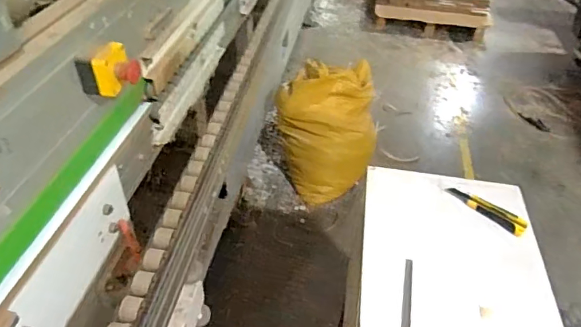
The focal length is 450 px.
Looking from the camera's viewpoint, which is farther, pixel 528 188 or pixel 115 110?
pixel 528 188

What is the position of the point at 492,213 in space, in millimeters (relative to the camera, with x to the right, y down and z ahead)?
(439, 109, 986)

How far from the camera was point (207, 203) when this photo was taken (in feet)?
2.865

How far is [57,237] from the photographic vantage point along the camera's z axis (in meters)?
0.689

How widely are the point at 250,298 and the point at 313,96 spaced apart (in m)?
0.925

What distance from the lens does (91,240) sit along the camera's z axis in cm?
79.5

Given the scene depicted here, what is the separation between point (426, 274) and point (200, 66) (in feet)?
2.518

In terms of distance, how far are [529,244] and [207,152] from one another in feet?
2.247

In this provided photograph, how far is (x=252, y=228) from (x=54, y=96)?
1316 millimetres

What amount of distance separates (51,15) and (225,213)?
3.594 feet

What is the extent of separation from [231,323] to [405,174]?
0.785 metres

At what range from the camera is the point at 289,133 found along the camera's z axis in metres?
2.098

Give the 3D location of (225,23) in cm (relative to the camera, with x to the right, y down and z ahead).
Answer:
(-20.0, -42.9, 139.2)

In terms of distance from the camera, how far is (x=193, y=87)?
1.180 m

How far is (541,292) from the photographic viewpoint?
85.4cm

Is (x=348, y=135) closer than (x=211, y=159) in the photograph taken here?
No

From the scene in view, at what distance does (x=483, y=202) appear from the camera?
100.4 cm

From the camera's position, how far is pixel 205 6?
1196 mm

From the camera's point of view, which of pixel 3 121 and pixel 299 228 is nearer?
pixel 3 121

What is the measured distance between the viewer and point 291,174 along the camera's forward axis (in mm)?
2210

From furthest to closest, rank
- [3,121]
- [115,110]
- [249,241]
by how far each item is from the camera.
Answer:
[249,241]
[115,110]
[3,121]

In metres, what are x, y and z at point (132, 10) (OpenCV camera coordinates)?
(-0.295, -0.285, 0.843)

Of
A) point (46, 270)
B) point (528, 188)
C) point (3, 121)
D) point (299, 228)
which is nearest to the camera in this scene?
point (3, 121)
